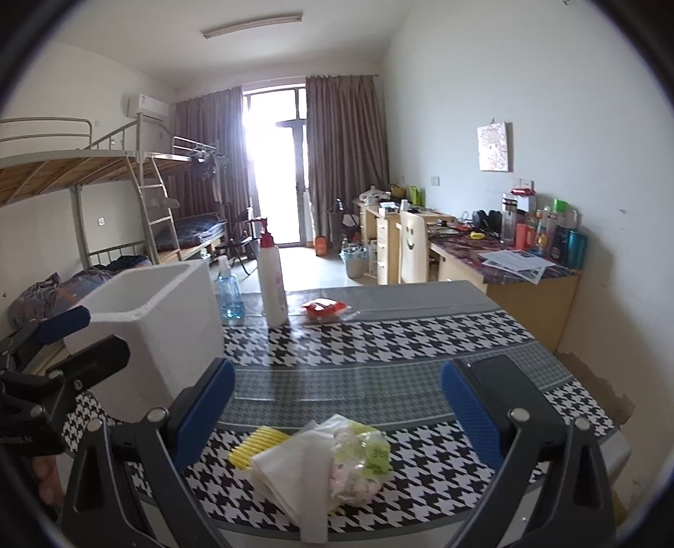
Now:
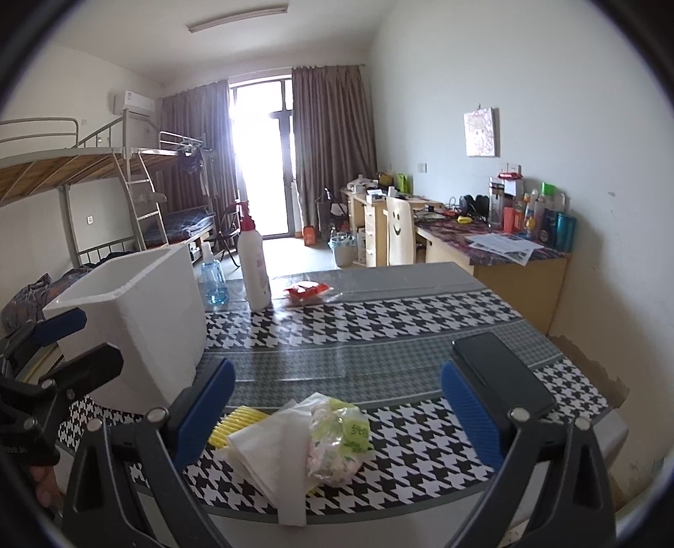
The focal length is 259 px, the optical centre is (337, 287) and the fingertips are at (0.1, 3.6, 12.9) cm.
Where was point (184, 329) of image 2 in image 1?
[202, 346]
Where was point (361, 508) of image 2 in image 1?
[380, 526]
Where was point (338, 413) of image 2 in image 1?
[361, 437]
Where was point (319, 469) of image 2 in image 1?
[343, 490]
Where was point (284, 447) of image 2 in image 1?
[307, 467]
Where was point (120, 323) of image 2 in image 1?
[142, 345]
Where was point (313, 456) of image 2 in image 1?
[336, 478]
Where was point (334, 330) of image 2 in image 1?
[352, 350]
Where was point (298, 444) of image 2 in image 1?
[321, 466]
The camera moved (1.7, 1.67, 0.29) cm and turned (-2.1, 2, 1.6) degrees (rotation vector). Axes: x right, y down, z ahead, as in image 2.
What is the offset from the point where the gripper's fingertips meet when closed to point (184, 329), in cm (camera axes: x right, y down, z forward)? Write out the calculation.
Same point in image 1: (202, 346)
Lens distortion: too large to triangulate
Depth by eye ≈ 29.2 cm
Right of the camera ≈ -20.0 cm
Down from the camera ≈ 5.5 cm
From the fingertips = (right, down, depth) - fingertips = (-20.0, 5.5, 29.2) - (0.1, 3.6, 12.9) = (-20.1, 1.9, 16.3) cm
Between the fingers? no
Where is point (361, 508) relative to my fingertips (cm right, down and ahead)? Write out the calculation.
Same point in image 1: (380, 526)
Lens distortion: too large to triangulate
Depth by eye ≈ 15.2 cm
Right of the camera ≈ 1.9 cm
Down from the camera ≈ 18.0 cm
From the fingertips = (right, down, depth) - fingertips = (1.9, 18.0, 15.2) - (0.1, 3.6, 12.9) = (1.8, 14.4, 2.3) cm
Between the fingers? no
